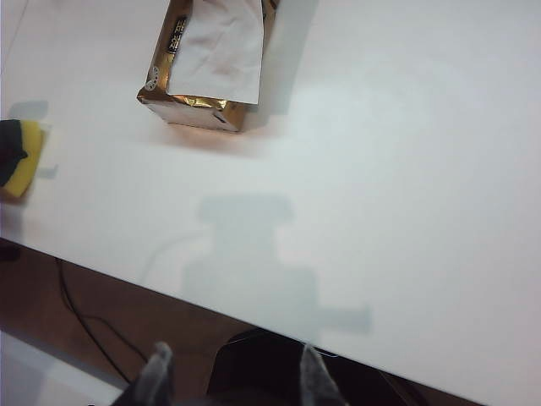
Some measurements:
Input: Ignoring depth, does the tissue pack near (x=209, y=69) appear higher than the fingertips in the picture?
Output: Yes.
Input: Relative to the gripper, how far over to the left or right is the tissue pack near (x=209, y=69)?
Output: 5.9 centimeters to the left to line up with the tissue pack near (x=209, y=69).
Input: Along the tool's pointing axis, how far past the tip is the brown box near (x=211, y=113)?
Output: It's 29.1 centimeters.
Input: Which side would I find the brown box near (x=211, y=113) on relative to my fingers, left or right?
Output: Pretty sure it's left.
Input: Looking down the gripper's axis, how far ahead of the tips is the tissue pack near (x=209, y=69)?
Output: 30.7 centimeters in the pointing direction.
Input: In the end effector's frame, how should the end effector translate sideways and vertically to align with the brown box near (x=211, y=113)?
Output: The in-plane displacement from the gripper axis to the brown box near (x=211, y=113) amounts to 5.7 centimeters to the left and 3.8 centimeters down.
